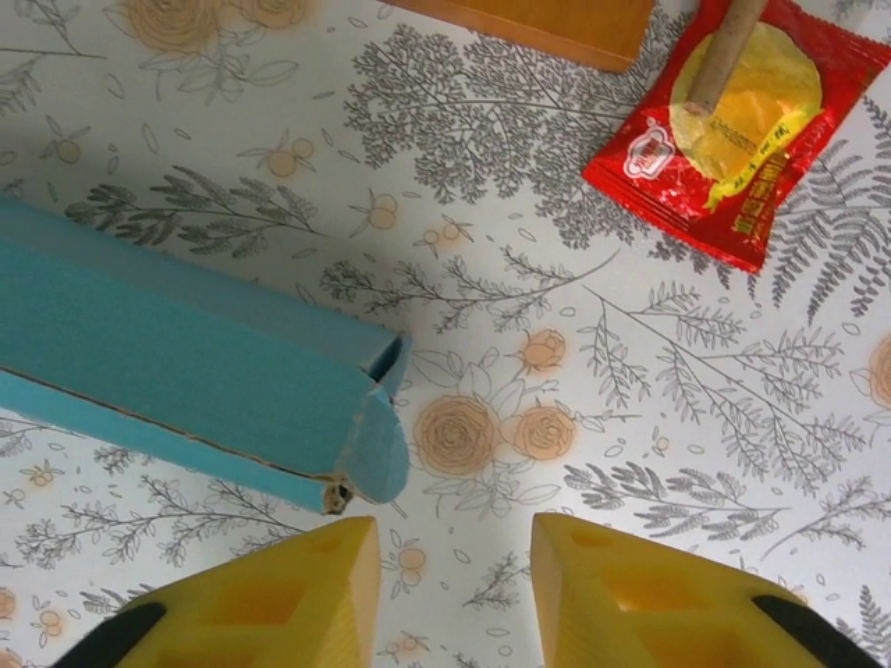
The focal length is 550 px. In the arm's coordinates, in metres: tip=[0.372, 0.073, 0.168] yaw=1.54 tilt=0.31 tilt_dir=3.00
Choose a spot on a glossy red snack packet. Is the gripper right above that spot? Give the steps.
Glossy red snack packet: at (731, 125)
Going straight down, the gripper lands at: (439, 368)
Gap right in the picture ≈ 0.119 m
Gap up in the picture ≈ 0.100 m
Picture right, in the arm's axes = (cos(yaw), sin(yaw)) = (cos(1.54), sin(1.54)) = (0.031, 1.000)
Picture up, in the arm's axes = (-sin(yaw), cos(yaw)) = (-1.000, 0.031)
Move = gap right × picture right + gap up × picture up = 0.119 × (0.031, 1.000) + 0.100 × (-1.000, 0.031) = (-0.096, 0.122) m
Goal = tip + move = (0.372, 0.073) + (-0.096, 0.122) = (0.276, 0.195) m
Distance to move = √((-0.096)² + 0.122²) = 0.155 m
Lined up (within 0.02 m)? 0.155 ≥ 0.02, so no
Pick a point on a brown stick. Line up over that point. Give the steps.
Brown stick: at (724, 49)
Going straight down, the gripper lands at: (439, 368)
Gap right in the picture ≈ 0.108 m
Gap up in the picture ≈ 0.124 m
Picture right, in the arm's axes = (cos(yaw), sin(yaw)) = (cos(1.54), sin(1.54)) = (0.031, 1.000)
Picture up, in the arm's axes = (-sin(yaw), cos(yaw)) = (-1.000, 0.031)
Move = gap right × picture right + gap up × picture up = 0.108 × (0.031, 1.000) + 0.124 × (-1.000, 0.031) = (-0.121, 0.112) m
Goal = tip + move = (0.372, 0.073) + (-0.121, 0.112) = (0.251, 0.185) m
Distance to move = √((-0.121)² + 0.112²) = 0.165 m
Lined up before moving (within 0.02 m)? 0.165 ≥ 0.02, so no
